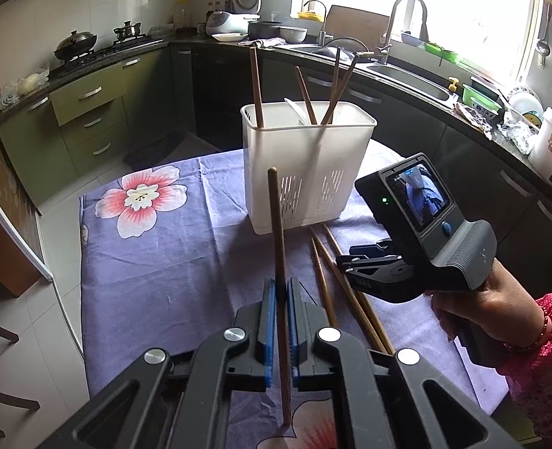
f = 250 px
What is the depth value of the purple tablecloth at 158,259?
Approximately 12.0 inches.
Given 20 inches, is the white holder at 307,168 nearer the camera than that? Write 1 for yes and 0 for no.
1
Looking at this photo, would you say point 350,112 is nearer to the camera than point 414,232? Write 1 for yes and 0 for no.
0
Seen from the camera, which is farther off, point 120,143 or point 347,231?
It would be point 120,143.
